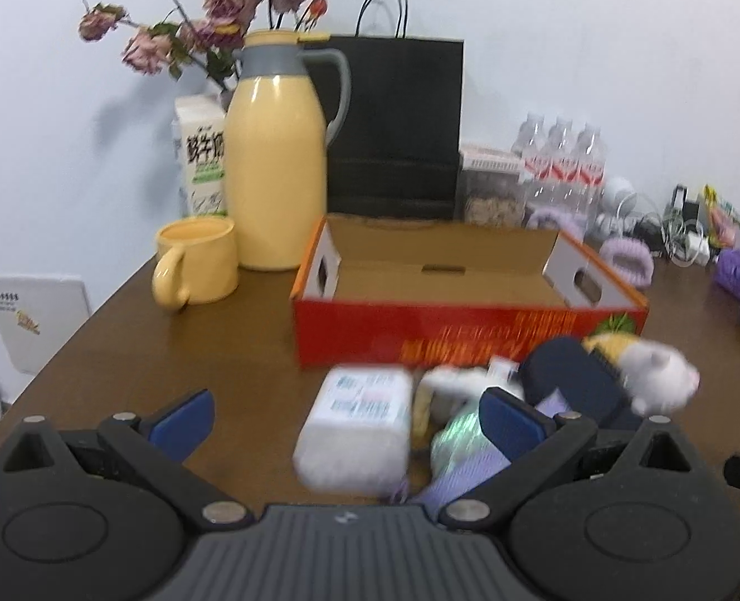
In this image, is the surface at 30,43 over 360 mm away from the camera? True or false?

True.

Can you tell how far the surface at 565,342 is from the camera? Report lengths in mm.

267 mm.

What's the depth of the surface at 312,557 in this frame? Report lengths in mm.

51 mm.

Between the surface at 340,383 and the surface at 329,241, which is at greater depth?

The surface at 329,241.

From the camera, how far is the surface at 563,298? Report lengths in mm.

491 mm.

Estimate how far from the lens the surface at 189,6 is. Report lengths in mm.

571 mm.

